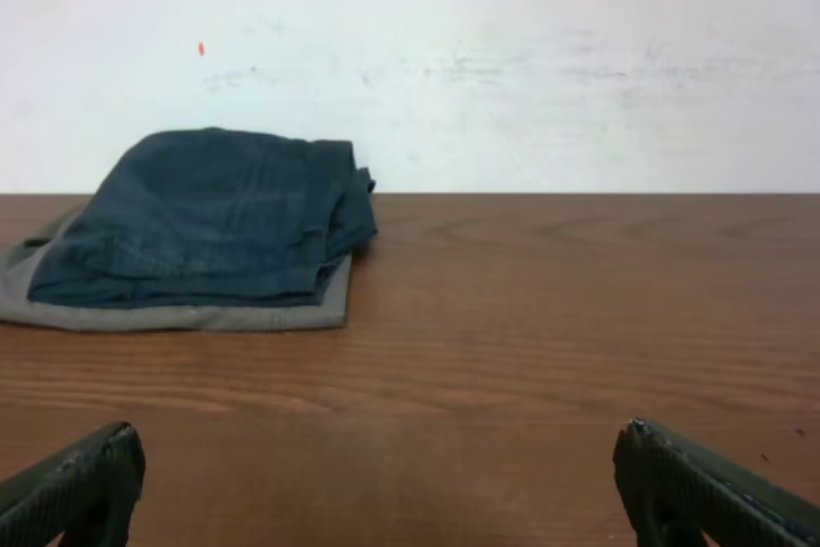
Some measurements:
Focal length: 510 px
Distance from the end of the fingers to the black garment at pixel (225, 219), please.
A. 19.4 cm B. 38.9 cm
B
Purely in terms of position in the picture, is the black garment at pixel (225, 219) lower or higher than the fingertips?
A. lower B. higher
B
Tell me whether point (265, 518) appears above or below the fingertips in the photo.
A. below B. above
A
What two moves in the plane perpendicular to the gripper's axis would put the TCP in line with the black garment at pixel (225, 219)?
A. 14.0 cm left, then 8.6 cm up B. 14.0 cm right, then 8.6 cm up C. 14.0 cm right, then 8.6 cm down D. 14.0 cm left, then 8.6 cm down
D
